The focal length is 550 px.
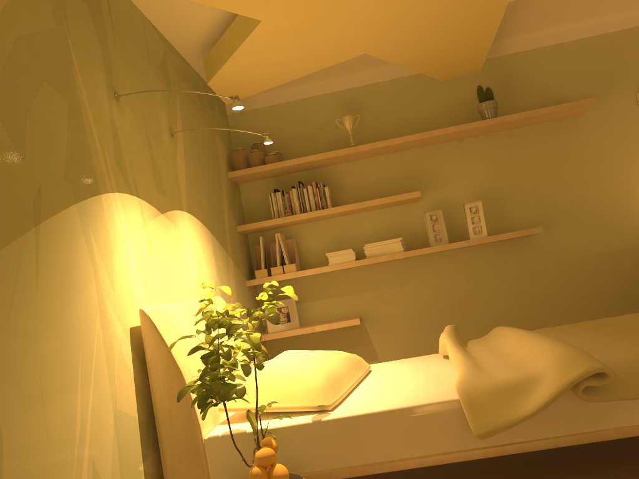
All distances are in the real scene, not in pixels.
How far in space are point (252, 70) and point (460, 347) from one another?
1941 millimetres

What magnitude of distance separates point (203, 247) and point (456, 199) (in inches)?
77.7

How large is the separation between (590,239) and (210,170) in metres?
2.73

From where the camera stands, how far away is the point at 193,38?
10.6 feet

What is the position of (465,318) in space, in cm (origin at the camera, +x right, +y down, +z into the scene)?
(108, 58, 407)

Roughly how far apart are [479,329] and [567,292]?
2.23 feet

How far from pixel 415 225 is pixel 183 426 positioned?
2.56m

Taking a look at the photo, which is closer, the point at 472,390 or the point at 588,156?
the point at 472,390

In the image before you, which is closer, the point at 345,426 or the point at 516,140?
the point at 345,426

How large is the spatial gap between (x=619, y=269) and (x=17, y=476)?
3917mm

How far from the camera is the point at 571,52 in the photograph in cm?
410

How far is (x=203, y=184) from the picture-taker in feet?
11.1

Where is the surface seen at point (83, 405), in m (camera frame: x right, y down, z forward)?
(-0.72, 0.50, 1.69)

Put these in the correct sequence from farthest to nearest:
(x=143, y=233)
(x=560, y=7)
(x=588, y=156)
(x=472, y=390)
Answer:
1. (x=588, y=156)
2. (x=560, y=7)
3. (x=143, y=233)
4. (x=472, y=390)

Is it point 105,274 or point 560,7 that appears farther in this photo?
point 560,7

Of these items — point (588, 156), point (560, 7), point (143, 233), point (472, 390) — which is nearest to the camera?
point (472, 390)

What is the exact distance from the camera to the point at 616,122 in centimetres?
403

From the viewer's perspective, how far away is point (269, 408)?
212 cm

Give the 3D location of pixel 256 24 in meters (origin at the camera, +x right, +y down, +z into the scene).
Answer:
(-0.31, -1.06, 2.71)

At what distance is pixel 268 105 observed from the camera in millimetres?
4329

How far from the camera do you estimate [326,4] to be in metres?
2.61

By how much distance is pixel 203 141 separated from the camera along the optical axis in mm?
3551

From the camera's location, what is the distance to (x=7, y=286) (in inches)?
56.9
